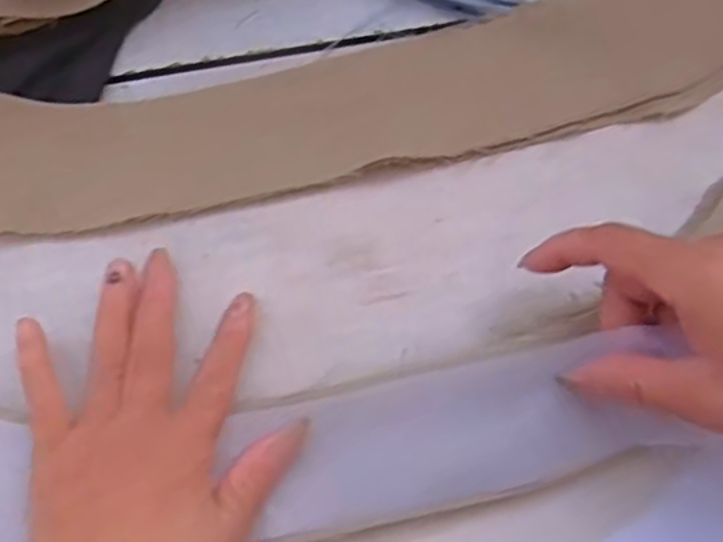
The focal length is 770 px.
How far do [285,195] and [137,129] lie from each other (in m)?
0.077

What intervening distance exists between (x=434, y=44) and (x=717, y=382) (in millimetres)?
195

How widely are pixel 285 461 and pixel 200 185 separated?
131 millimetres

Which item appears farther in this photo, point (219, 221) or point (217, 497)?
point (219, 221)

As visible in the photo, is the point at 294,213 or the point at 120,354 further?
the point at 294,213

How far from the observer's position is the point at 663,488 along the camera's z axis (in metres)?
0.339

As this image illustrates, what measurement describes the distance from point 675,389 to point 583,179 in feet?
0.407

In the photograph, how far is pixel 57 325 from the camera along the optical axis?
334 mm

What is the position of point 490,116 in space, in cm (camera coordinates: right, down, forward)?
(5.8, -7.3, 37.4)

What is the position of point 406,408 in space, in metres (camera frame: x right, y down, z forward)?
(0.017, 0.056, 0.323)

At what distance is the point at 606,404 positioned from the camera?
0.333m

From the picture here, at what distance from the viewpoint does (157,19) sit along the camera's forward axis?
36.9 cm

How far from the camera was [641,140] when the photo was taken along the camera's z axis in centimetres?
38.6

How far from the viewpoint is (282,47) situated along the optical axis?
0.378 metres

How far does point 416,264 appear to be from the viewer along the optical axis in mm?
362

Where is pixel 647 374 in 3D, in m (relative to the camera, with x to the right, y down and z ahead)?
(0.103, 0.038, 0.301)

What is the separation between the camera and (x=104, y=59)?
0.360 meters

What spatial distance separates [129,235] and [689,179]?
263mm

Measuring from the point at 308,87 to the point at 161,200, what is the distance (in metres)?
0.089

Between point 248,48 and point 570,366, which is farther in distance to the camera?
point 248,48

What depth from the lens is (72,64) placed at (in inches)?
14.01
